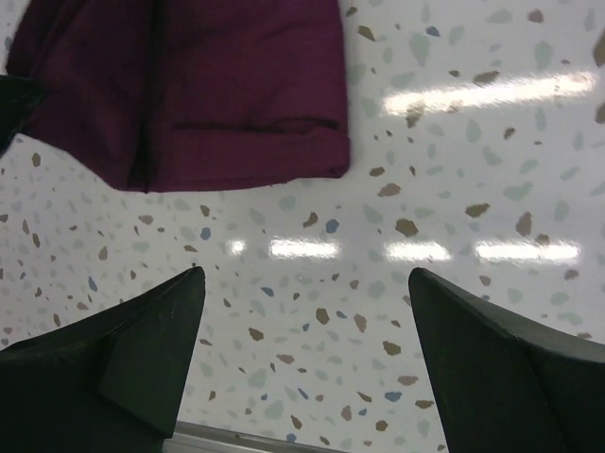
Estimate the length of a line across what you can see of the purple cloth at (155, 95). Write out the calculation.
Real span ≈ 23.2 cm
Edges: (47, 95), (346, 95)
Span in pixels = 346 - 47 = 299 px
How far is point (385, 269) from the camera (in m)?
0.358
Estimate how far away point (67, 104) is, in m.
0.289
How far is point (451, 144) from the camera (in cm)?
31.3
